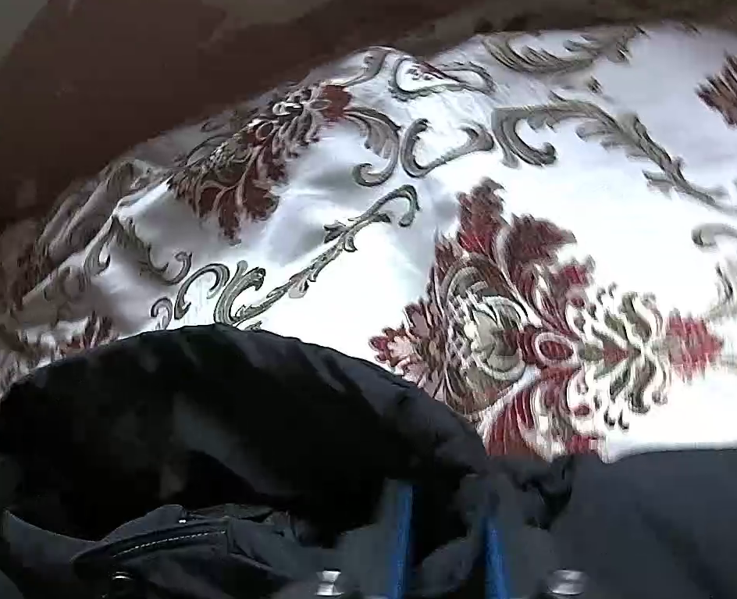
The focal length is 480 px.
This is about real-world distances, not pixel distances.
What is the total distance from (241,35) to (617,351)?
2.209 feet

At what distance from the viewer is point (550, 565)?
7.6cm

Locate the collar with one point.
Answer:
(240, 405)

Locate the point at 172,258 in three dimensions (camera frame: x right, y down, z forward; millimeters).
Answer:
(-178, -41, 411)

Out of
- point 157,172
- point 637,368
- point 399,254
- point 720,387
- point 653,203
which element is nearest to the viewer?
point 720,387

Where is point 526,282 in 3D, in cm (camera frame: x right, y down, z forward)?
(7.2, -0.9, 21.3)

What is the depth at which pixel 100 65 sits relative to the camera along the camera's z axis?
655mm

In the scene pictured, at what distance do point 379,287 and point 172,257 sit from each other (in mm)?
243

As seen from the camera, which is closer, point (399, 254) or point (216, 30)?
point (399, 254)

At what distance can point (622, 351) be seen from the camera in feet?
0.563

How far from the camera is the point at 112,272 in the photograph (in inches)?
17.82

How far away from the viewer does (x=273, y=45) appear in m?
0.624

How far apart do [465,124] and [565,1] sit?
8.03 inches

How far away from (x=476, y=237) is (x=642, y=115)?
5.35 inches

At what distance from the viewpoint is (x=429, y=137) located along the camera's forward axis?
291 millimetres

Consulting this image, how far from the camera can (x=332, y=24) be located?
1.933ft

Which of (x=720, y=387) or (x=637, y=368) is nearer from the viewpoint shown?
(x=720, y=387)

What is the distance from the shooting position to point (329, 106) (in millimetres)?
353
